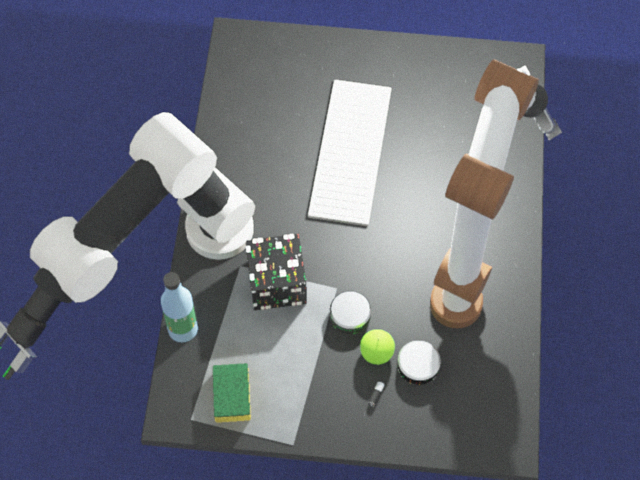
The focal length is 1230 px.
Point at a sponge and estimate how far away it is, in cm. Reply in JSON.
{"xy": [231, 392], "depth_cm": 242.6}
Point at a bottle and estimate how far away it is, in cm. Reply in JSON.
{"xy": [178, 309], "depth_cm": 238.8}
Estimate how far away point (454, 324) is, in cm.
251.5
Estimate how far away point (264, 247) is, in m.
2.512
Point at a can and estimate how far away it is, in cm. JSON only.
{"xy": [350, 312], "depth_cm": 251.0}
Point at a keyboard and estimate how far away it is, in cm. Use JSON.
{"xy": [350, 153], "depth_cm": 271.6}
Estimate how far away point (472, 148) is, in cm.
211.2
